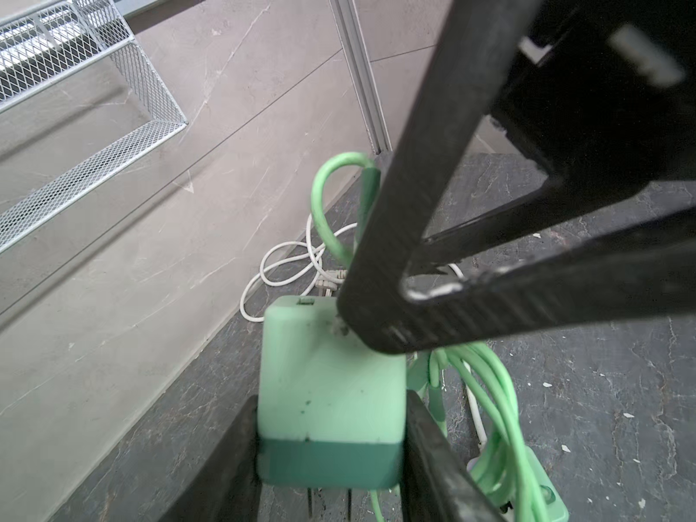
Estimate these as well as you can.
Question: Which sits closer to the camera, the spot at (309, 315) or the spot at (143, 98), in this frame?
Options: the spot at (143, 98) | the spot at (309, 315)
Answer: the spot at (309, 315)

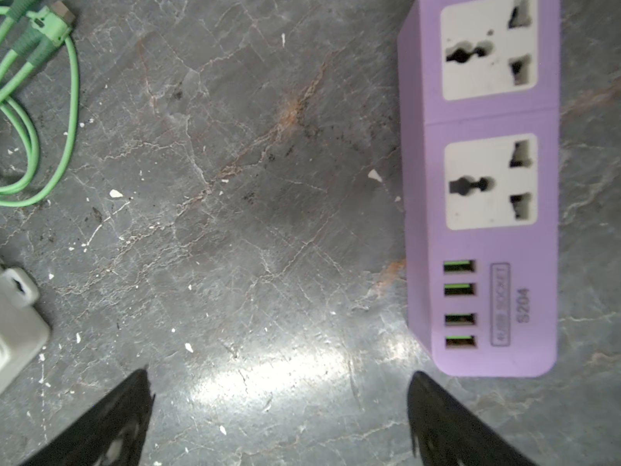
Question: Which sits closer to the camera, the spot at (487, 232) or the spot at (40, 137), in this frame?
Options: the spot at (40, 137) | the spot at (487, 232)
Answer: the spot at (487, 232)

